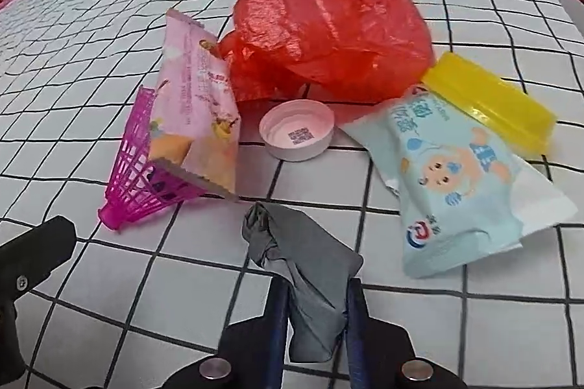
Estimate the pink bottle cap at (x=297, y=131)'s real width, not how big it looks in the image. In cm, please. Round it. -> 4 cm wide.
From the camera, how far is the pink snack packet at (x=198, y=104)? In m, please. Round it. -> It's about 0.16 m away.
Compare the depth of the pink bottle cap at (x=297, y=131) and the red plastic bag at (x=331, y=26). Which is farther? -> The pink bottle cap, it's more distant.
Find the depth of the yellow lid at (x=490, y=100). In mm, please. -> Roughly 156 mm.
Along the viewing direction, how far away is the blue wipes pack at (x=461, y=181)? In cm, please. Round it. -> Depth: 15 cm.
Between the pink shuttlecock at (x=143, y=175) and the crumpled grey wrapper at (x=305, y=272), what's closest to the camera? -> Closer: the crumpled grey wrapper
